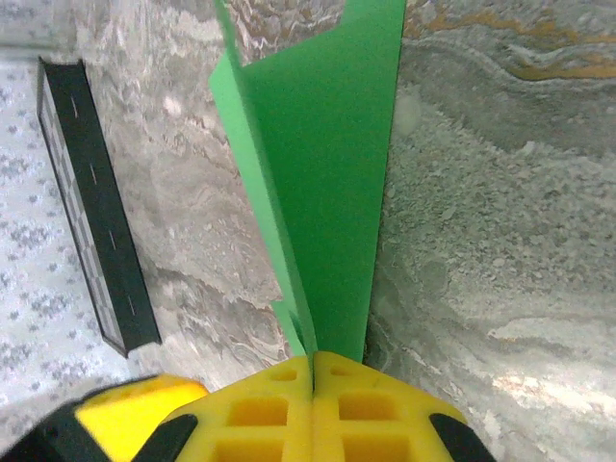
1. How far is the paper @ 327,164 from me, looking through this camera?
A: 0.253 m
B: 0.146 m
B
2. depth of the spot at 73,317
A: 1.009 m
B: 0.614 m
B
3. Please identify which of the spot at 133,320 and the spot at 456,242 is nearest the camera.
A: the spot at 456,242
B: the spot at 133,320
A
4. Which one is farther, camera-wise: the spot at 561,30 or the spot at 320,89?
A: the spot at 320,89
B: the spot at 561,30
A
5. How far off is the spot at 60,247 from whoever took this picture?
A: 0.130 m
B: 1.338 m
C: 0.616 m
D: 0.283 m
C
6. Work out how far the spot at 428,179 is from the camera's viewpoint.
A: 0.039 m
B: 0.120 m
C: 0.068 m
B
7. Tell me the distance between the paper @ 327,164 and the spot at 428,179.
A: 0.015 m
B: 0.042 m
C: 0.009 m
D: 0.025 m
B
